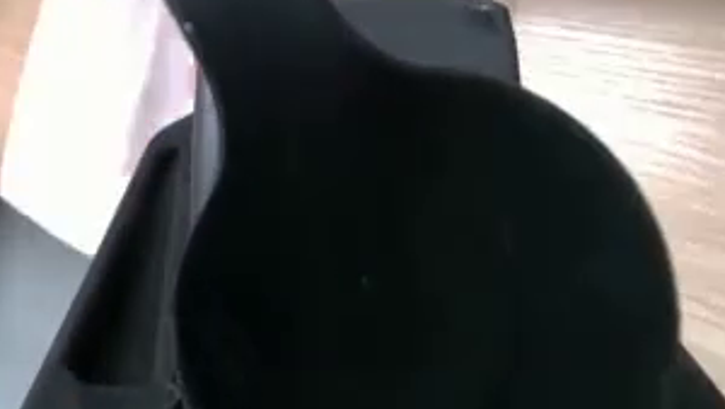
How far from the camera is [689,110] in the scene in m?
0.39

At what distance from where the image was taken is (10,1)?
80.1 cm

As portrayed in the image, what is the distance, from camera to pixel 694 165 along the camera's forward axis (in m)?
0.38

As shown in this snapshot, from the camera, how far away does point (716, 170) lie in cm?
37.8

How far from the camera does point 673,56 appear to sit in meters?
0.40

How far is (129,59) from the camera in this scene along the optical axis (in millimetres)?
554

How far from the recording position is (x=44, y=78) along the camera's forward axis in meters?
0.51

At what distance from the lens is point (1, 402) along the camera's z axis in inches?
70.90

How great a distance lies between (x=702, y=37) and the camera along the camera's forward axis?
39.6cm
